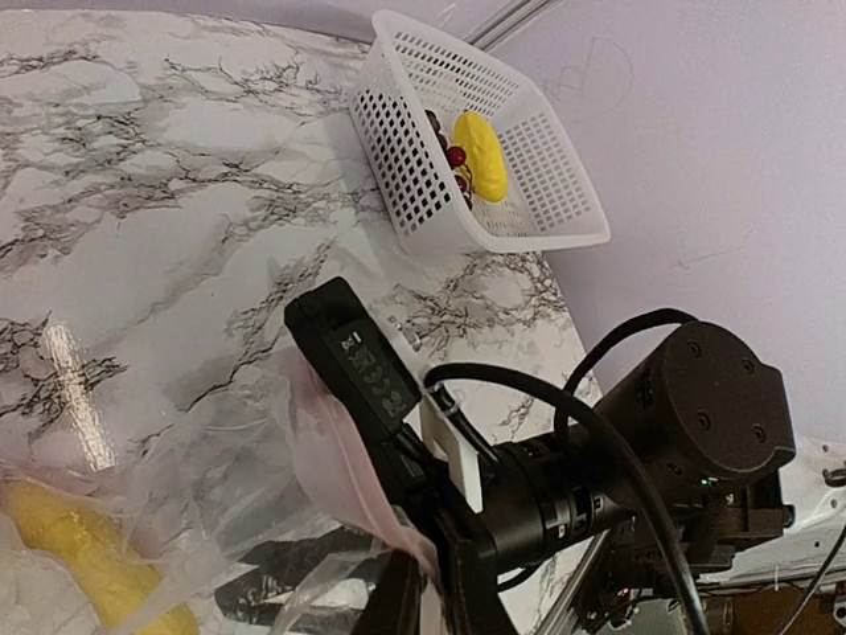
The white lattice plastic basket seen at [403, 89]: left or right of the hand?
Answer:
Left.
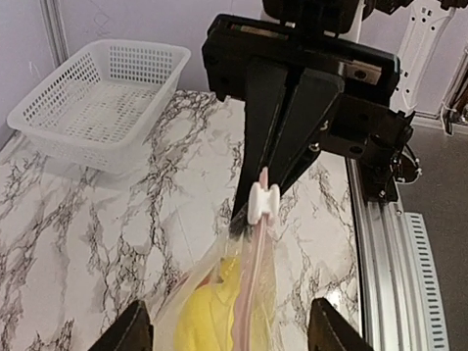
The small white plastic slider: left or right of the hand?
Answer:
Right.
